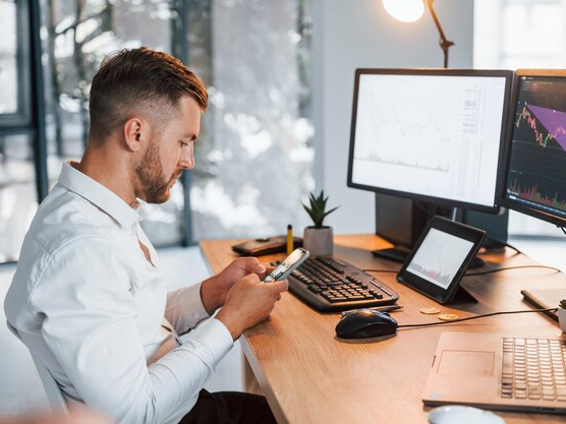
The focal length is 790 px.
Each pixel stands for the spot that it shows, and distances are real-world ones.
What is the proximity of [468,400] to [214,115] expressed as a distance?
4.02 metres

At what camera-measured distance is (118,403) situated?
47.6 inches

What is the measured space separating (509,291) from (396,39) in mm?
2662

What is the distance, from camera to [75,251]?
1.25m

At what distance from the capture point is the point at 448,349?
1.36m

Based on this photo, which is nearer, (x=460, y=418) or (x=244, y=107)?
(x=460, y=418)

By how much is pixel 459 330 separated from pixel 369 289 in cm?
28

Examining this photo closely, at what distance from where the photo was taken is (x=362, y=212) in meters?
4.26

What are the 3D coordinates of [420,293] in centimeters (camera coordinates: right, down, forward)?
(31, 18, 176)

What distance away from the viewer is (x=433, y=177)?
6.61ft

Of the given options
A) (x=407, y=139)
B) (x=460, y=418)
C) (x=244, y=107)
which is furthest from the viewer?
(x=244, y=107)

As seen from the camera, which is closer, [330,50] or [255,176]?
[330,50]

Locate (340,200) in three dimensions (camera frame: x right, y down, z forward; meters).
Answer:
(0.31, -0.06, 4.28)

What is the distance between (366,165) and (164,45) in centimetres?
292

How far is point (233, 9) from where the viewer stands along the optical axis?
16.1 feet

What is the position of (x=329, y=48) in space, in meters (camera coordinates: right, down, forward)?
(0.24, -0.86, 4.15)

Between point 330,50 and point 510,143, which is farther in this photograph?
point 330,50

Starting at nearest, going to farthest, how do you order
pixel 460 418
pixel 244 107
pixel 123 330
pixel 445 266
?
pixel 460 418
pixel 123 330
pixel 445 266
pixel 244 107

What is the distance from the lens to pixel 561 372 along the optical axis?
1.22 m

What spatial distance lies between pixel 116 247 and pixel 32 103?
146 inches

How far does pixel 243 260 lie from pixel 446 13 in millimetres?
2753

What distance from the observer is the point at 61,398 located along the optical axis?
1313 millimetres

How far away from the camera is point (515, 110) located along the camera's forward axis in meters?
1.77
